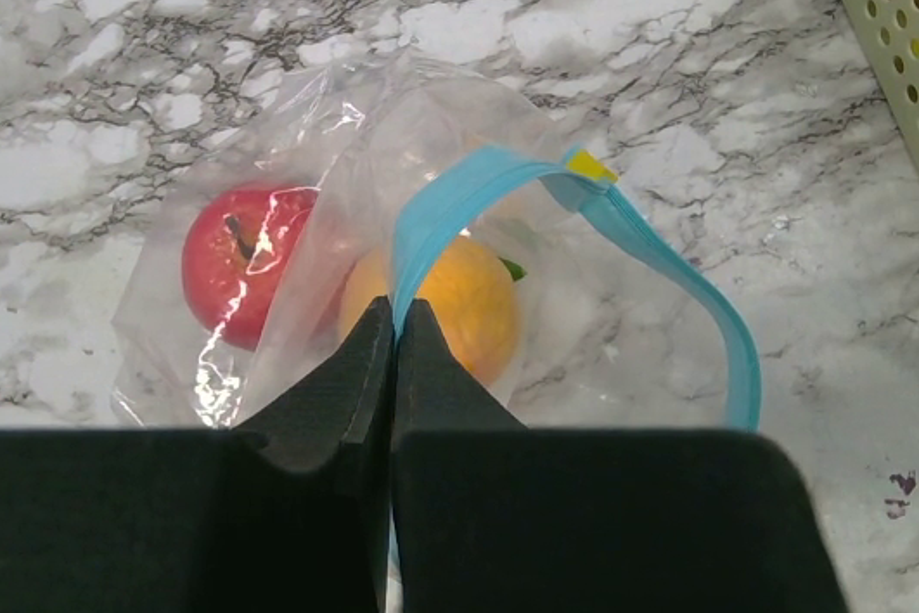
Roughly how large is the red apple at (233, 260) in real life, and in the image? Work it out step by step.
Physical size ~ 6.6 cm
Endpoints: (206, 328), (265, 185)
Size in pixels = sqrt((265 - 206)**2 + (328 - 185)**2) = 155 px
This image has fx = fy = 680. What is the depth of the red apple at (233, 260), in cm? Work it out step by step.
Distance = focal length * physical size / size in pixels = 680 * 6.6 / 155 = 29.0 cm
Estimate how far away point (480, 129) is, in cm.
34.3
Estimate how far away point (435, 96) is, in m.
0.352
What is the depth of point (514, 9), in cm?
36.2
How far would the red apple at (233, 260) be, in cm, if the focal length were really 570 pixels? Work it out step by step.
Distance = focal length * physical size / size in pixels = 570 * 6.6 / 155 = 24.3 cm
